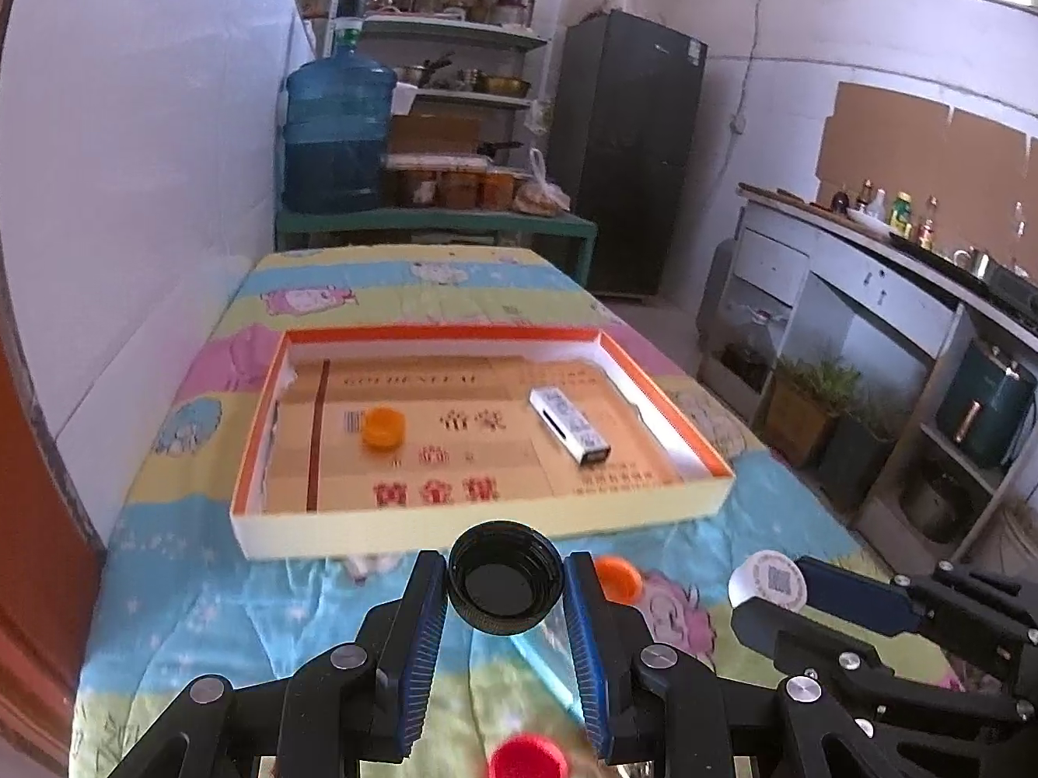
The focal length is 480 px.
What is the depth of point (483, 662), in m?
0.20
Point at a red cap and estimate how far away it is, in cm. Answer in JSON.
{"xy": [529, 768], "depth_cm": 16.0}
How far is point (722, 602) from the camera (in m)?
0.25
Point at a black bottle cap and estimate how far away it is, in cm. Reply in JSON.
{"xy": [506, 593], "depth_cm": 12.4}
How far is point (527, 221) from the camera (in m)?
1.12
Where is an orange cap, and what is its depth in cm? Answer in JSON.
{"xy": [383, 427], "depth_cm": 31.0}
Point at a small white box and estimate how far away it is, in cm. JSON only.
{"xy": [570, 426], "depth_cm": 34.5}
